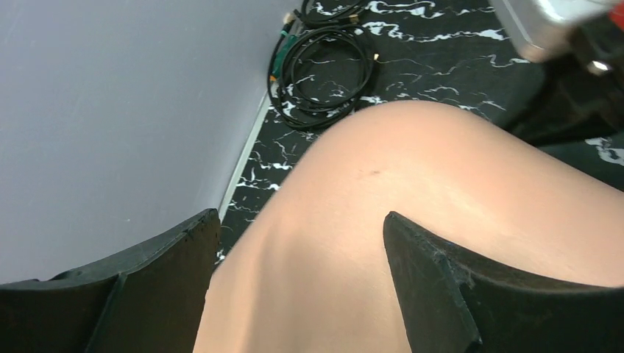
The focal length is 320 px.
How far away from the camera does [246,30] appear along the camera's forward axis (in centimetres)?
50.8

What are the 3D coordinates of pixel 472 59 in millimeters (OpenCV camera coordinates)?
(206, -150, 391)

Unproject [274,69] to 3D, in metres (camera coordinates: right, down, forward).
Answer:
(-0.055, -0.188, 0.541)

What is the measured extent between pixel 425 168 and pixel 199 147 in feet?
1.316

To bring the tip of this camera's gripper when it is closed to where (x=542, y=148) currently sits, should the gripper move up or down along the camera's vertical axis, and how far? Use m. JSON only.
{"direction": "up", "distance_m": 0.050}

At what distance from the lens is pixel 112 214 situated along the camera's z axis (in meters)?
0.401

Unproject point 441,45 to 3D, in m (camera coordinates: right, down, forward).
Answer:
(0.179, -0.176, 0.417)

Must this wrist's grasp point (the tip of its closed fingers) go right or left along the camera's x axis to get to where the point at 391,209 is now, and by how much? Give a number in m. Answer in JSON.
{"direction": "right", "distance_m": 0.044}

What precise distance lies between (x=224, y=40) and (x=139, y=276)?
0.470 meters

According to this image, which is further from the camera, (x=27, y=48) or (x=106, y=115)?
(x=106, y=115)

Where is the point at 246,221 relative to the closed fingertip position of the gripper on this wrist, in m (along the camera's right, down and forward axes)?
(-0.089, 0.046, 0.335)

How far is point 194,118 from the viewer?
18.40 inches

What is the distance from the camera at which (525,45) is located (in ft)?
0.422

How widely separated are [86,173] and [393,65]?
0.416m

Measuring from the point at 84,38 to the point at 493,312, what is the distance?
16.85 inches

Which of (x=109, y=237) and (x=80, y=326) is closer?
(x=80, y=326)

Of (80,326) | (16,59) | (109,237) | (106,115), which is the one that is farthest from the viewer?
(109,237)

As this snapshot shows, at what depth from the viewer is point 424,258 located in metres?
0.101

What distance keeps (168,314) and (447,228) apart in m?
0.114

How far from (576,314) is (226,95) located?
0.511 m

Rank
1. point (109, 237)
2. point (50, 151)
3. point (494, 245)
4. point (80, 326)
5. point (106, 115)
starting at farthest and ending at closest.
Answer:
point (109, 237) → point (106, 115) → point (50, 151) → point (494, 245) → point (80, 326)

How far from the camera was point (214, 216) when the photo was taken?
0.471 feet

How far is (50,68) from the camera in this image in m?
0.320

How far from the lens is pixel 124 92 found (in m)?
0.383

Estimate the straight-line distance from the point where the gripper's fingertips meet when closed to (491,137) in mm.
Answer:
102

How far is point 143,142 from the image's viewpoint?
41.5 cm

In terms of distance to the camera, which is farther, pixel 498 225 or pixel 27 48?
pixel 27 48
